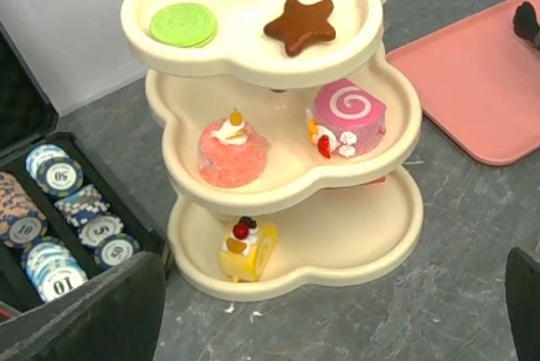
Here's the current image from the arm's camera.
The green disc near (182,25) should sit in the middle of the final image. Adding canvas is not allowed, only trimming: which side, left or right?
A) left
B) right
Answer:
B
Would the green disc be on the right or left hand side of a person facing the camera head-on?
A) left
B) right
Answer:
B
